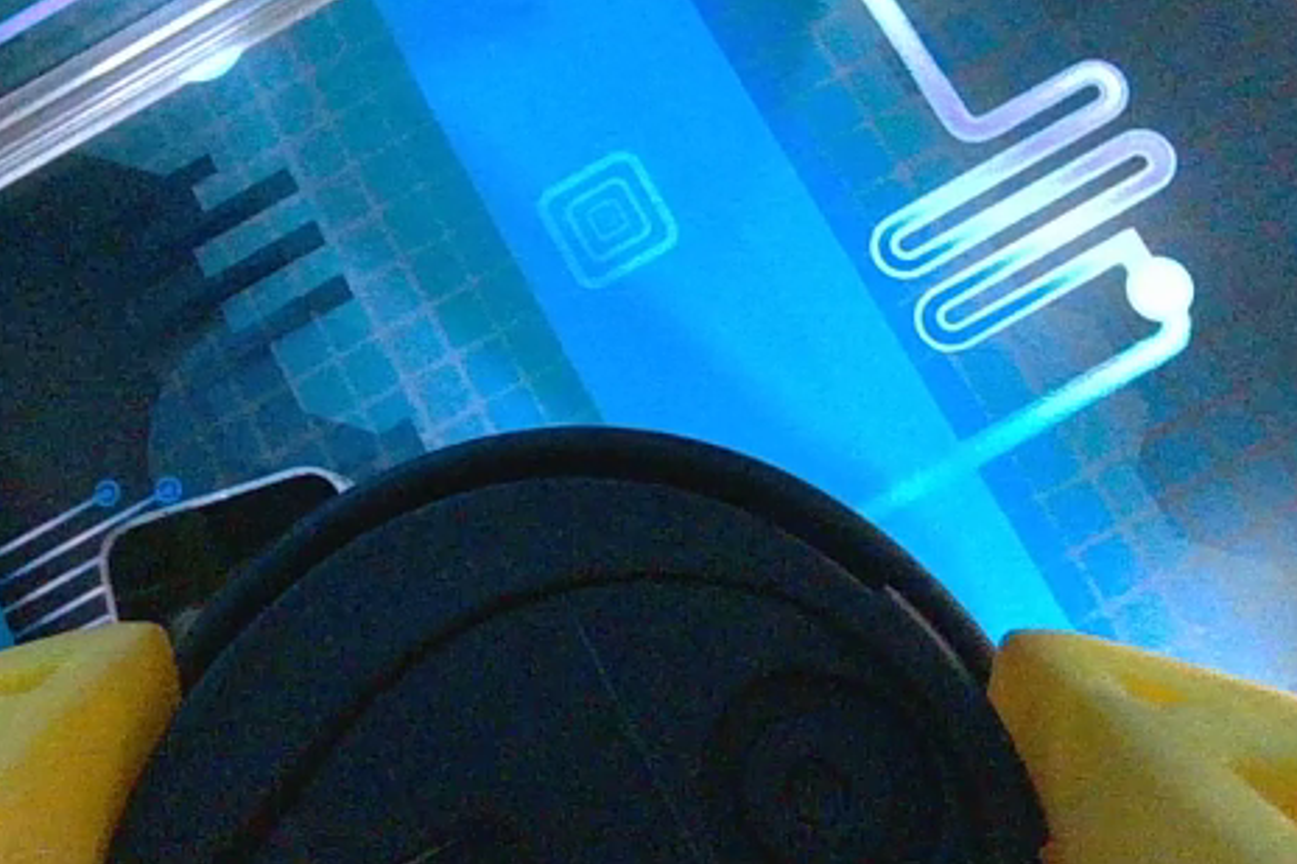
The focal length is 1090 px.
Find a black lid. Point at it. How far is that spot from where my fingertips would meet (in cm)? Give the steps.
Where the fingertips would meet: pixel (576, 686), depth ≈ 9.3 cm
Black lid: pixel (591, 692), depth ≈ 8.4 cm
Ahead = object depth − fingertip depth = 8.4 − 9.3 = -0.9 cm
Right of the fingertips ≈ 0.1 cm
Down from the fingertips ≈ -0.3 cm
Straight-line distance = √(ahead² + right² + down²) = √((-0.9)² + 0.1² + (-0.3)²) = 1.0 cm
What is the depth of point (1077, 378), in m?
0.670
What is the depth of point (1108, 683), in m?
0.077
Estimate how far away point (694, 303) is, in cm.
70.9
